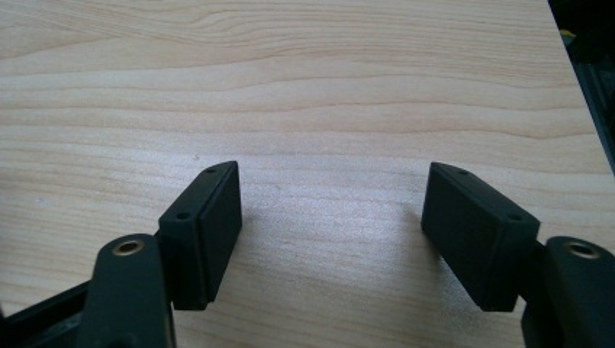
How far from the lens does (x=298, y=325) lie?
3.63 inches

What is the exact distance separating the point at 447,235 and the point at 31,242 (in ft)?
0.425

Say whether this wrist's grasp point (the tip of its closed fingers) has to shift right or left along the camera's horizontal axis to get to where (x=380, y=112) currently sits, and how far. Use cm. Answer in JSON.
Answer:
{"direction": "right", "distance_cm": 2.2}

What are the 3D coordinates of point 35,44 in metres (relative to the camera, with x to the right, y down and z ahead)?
(-0.129, -0.062, 0.149)

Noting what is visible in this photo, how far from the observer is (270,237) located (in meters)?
0.105

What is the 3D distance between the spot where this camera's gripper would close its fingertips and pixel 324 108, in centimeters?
3.9

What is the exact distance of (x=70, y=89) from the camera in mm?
135

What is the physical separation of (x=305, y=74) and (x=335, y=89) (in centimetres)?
1.6

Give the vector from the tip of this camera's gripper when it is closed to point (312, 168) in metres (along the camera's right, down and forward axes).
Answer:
(-0.007, -0.008, 0.005)

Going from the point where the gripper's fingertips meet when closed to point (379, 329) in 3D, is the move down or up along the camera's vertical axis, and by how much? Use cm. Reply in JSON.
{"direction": "down", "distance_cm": 3.9}

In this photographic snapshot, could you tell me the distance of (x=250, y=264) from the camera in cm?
10.1

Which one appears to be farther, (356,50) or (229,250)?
(356,50)

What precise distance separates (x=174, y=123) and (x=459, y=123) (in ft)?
0.379

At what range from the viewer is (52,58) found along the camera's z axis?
0.144m

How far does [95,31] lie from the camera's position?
154 millimetres

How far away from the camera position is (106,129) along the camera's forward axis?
0.125m

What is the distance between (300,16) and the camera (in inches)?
6.28

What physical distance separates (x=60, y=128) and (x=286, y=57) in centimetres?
9.8

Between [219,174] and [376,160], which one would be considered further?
[376,160]

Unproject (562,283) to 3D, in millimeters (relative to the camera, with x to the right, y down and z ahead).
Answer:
(43, 19, 53)

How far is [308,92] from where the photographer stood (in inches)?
5.32

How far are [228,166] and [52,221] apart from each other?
7.0 cm

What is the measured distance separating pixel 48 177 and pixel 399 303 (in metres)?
0.130

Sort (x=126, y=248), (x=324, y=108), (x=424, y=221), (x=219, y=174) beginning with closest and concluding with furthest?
(x=126, y=248), (x=219, y=174), (x=424, y=221), (x=324, y=108)

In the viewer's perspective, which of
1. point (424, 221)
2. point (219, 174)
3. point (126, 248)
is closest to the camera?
point (126, 248)

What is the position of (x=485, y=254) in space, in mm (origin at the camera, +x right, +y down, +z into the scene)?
(38, 17, 68)

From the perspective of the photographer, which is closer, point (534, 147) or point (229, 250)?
point (229, 250)
